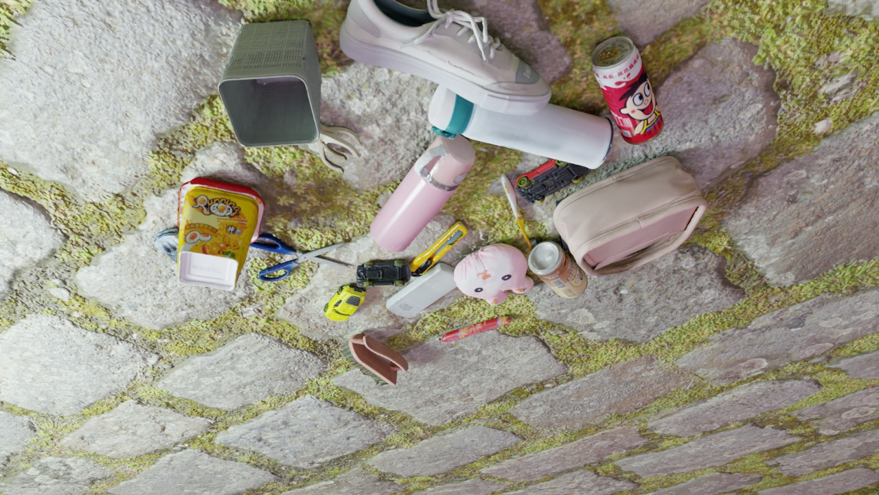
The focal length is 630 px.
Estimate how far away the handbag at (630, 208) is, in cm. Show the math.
Edges: (567, 246), (699, 187)
Actual size ≈ 21.5 cm
Size in the image = √((699 - 567)² + (246 - 187)²) = 145 px
Distance = focal length · actual size / size in the image = 630 · 21.5 / 145 = 93.4 cm
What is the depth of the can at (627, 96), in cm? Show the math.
Edges: (608, 38), (646, 141)
Actual size ≈ 13.1 cm
Size in the image = √((646 - 608)² + (141 - 38)²) = 110 px
Distance = focal length · actual size / size in the image = 630 · 13.1 / 110 = 75.0 cm
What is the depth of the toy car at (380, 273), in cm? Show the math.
Edges: (356, 274), (410, 271)
Actual size ≈ 8.9 cm
Size in the image = √((410 - 356)² + (274 - 271)²) = 54 px
Distance = focal length · actual size / size in the image = 630 · 8.9 / 54 = 103.8 cm
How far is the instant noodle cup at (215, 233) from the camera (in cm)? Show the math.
Edges: (220, 180), (220, 289)
Actual size ≈ 15.0 cm
Size in the image = 289 - 180 = 109 px
Distance = focal length · actual size / size in the image = 630 · 15.0 / 109 = 86.7 cm
